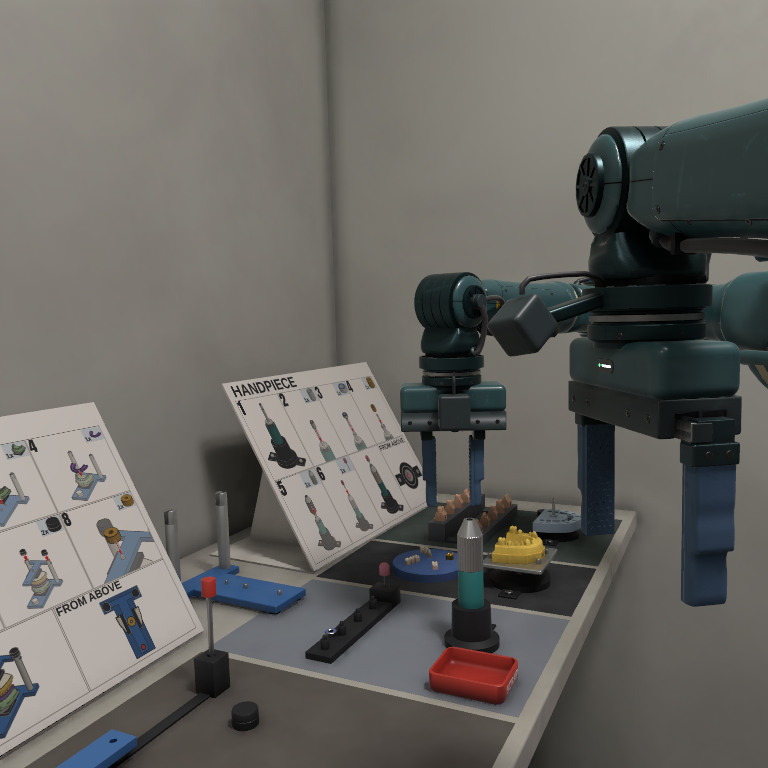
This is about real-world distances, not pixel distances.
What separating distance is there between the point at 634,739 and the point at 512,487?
505mm

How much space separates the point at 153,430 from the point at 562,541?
638 mm

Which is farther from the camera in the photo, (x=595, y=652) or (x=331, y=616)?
(x=595, y=652)

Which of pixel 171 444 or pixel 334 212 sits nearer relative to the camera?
pixel 171 444

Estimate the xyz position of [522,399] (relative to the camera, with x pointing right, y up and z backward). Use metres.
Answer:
(0.259, -0.029, -1.352)

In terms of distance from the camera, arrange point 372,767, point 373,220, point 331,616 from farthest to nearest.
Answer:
point 373,220, point 331,616, point 372,767

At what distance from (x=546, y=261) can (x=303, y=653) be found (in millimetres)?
827

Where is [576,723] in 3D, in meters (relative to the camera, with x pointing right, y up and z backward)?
(0.365, -0.643, -1.371)

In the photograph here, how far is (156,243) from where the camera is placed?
104.2cm

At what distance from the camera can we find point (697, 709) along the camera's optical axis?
1.272 metres

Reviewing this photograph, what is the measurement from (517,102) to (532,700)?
1021 millimetres

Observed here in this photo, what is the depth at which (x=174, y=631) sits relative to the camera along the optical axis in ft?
2.620

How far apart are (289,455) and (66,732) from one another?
51.4cm

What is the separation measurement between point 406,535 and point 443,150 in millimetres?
719

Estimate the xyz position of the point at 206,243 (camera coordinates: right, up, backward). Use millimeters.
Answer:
(-280, 221, -1140)

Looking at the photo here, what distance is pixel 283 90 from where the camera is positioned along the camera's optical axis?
4.344ft

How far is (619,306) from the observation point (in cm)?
38.9

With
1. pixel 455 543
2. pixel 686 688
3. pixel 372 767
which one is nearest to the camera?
pixel 372 767

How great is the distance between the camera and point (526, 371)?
1343 mm

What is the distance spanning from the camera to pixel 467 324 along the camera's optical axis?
0.747 m

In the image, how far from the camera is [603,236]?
1.341 feet

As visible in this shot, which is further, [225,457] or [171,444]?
[225,457]

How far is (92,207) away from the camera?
3.078 feet
